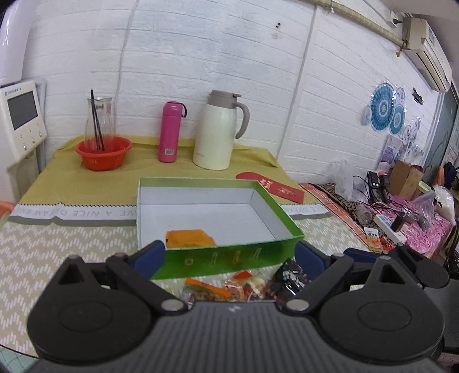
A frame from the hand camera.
Given the red basket and the pink bottle, the farther one from the lens is the pink bottle.
The maximum extent of the white jug is roughly 26.1 centimeters.
